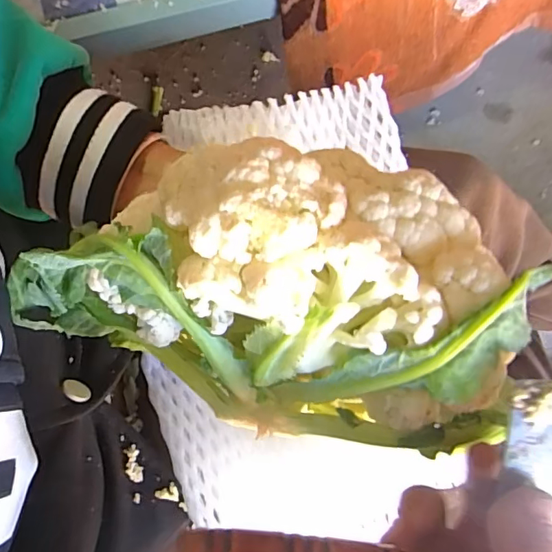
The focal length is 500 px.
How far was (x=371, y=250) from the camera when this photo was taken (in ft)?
0.551

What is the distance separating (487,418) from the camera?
21.4 cm

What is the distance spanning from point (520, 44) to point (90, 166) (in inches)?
34.49

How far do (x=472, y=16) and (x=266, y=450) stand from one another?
1.668 ft

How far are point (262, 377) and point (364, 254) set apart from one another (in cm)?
6.7

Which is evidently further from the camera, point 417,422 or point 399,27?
point 399,27

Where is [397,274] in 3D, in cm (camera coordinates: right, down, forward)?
(4.0, 0.0, 16.7)

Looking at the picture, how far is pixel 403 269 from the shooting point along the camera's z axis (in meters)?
0.167

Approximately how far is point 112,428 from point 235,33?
0.371 metres

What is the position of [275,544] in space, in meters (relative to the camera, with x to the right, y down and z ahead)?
(0.000, 0.090, 0.166)

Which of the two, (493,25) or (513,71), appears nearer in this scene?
(493,25)

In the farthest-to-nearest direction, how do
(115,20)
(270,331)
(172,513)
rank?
(115,20) > (172,513) > (270,331)

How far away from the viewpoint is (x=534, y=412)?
0.535 feet

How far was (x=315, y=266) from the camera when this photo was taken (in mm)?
172

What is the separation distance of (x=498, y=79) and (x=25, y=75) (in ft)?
2.705

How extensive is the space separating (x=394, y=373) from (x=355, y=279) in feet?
0.124

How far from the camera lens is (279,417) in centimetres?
22.2

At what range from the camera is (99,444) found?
29.5 cm

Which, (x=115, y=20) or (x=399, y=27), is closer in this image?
(x=115, y=20)

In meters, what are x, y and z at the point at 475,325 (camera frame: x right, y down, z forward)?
(0.065, 0.016, 0.165)

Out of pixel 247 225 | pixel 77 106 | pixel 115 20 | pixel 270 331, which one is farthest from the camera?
pixel 115 20

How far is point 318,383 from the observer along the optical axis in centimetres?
20.1

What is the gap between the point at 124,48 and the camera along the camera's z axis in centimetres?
44.8
